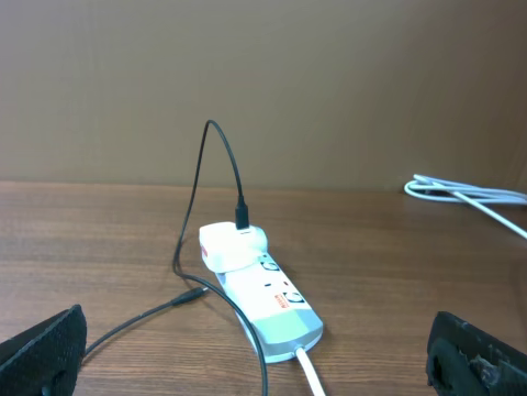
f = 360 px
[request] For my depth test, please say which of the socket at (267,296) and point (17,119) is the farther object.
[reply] My answer is point (17,119).
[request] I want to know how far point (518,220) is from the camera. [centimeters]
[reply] It's roughly 58.0 cm from the lens.
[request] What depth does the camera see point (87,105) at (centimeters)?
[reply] That's 56.9 cm.
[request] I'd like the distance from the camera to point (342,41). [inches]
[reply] 21.6 in.
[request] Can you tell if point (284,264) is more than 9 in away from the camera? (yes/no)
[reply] Yes
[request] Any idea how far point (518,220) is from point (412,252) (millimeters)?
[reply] That's roughly 243 mm.
